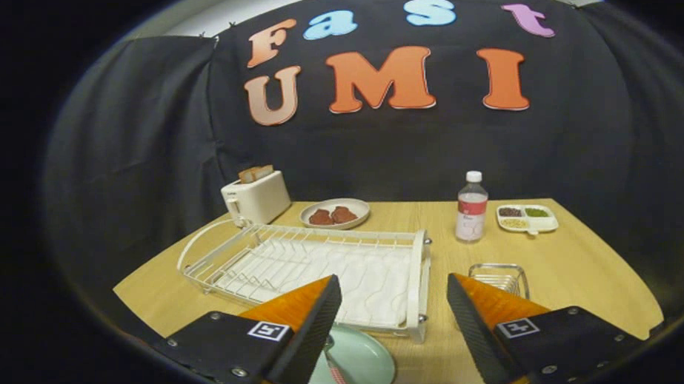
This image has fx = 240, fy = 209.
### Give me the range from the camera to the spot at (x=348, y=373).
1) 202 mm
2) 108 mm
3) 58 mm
1

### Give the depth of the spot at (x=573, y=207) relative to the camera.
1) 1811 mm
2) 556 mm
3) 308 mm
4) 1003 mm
2

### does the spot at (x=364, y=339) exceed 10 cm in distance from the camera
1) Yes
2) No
1

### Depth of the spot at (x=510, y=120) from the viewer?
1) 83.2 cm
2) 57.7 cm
2

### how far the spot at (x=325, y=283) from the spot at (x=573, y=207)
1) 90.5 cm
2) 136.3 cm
1

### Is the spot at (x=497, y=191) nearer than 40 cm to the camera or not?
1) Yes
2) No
2

